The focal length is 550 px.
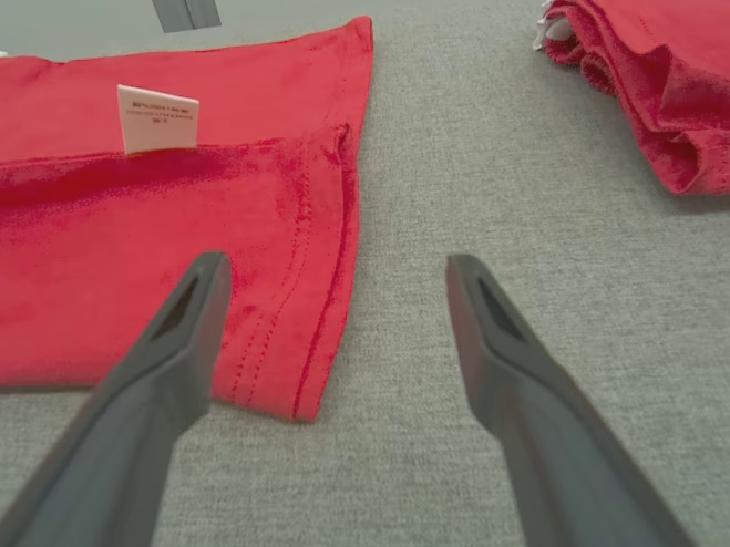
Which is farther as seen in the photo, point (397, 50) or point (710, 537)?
point (397, 50)

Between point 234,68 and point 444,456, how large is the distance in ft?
0.78

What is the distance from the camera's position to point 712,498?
0.464 ft

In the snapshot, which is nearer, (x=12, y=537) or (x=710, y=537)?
(x=12, y=537)

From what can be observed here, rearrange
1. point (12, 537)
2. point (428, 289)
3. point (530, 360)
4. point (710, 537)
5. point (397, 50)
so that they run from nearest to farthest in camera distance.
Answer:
point (12, 537) → point (530, 360) → point (710, 537) → point (428, 289) → point (397, 50)

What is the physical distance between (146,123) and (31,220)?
60 millimetres

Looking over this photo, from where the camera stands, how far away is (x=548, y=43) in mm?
268

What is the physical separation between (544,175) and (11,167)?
20.8 cm

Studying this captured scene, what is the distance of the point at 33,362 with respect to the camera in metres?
0.17

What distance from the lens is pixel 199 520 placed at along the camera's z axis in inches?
5.63

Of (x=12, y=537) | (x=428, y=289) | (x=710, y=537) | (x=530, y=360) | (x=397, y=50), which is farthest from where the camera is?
(x=397, y=50)

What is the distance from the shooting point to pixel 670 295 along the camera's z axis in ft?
0.58

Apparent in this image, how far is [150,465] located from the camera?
0.233 ft

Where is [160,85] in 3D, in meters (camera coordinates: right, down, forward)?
(-0.114, -0.105, 0.290)

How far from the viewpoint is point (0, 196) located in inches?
7.94

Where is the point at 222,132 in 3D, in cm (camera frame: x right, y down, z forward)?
(-6.7, -6.7, 25.0)

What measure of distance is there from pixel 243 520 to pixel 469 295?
3.52 inches

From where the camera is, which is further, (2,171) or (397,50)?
(397,50)

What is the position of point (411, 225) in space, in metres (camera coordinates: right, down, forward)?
(0.017, -0.018, 0.203)

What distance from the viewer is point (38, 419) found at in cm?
16.3

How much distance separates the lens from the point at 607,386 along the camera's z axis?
0.16 meters

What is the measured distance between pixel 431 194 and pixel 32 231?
157 mm

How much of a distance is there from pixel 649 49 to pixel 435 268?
107 millimetres
